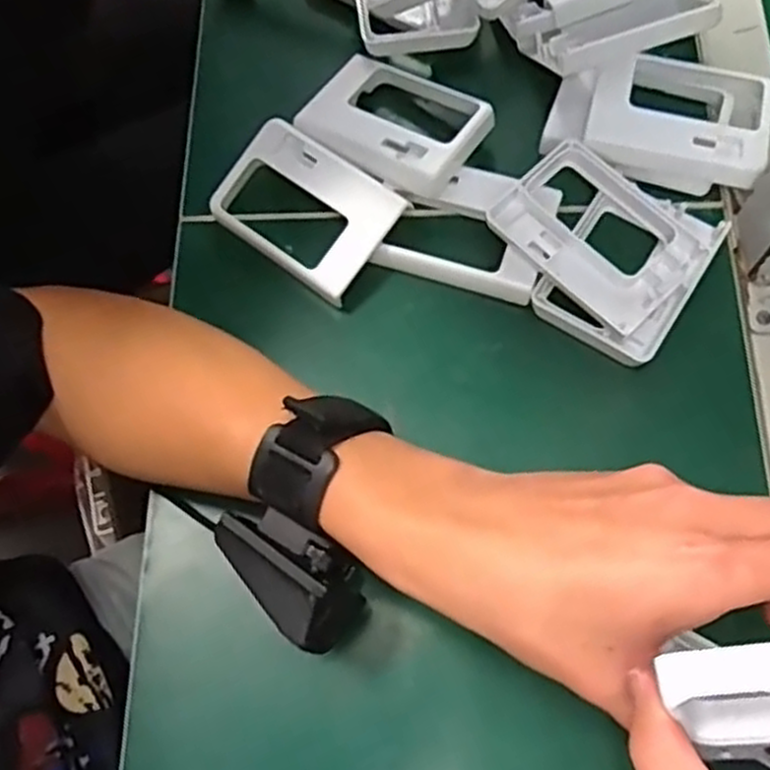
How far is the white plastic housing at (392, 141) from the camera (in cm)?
42.4
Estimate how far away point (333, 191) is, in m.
0.398
